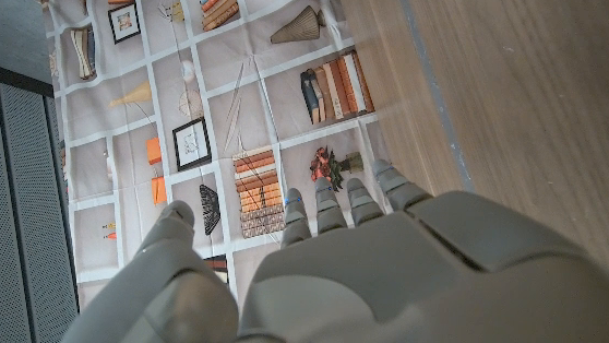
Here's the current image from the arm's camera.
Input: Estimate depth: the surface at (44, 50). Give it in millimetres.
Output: 1073
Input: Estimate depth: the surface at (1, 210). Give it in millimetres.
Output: 927
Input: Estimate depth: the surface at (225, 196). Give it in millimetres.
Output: 569
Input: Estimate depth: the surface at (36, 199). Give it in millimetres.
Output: 1051
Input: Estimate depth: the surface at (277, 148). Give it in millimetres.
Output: 564
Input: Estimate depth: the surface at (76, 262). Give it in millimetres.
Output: 605
